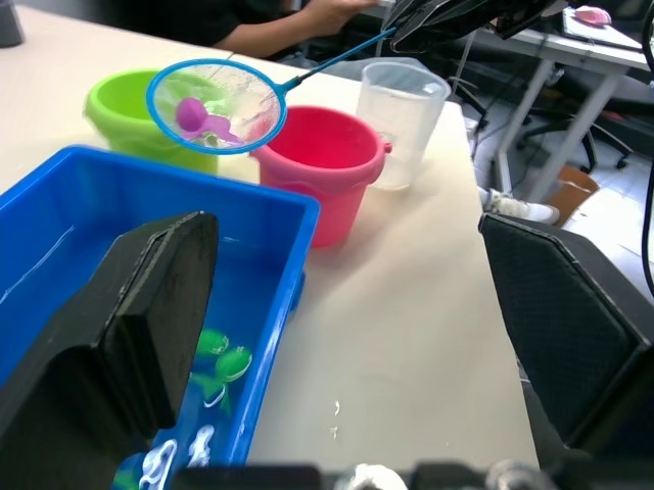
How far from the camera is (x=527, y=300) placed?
0.078 m

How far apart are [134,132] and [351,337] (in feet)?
0.731

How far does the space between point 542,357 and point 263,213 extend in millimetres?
228

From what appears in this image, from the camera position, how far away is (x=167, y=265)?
0.065 metres

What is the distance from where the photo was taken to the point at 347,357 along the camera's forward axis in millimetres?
283

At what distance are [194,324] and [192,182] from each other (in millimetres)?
207

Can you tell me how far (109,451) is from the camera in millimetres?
62

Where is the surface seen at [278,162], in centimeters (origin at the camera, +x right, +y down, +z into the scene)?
(-3.3, -5.7, 28.1)

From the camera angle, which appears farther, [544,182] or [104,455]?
[544,182]

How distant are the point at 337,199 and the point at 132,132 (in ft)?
0.534

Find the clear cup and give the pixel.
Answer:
[401, 124]

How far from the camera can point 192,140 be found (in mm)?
264

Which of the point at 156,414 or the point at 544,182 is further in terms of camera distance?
the point at 544,182

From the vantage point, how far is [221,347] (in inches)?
9.72

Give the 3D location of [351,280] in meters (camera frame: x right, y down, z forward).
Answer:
(0.022, 0.031, 0.338)

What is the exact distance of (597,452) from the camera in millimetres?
64

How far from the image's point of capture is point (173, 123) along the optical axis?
262 millimetres

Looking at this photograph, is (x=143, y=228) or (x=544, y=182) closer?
(x=143, y=228)
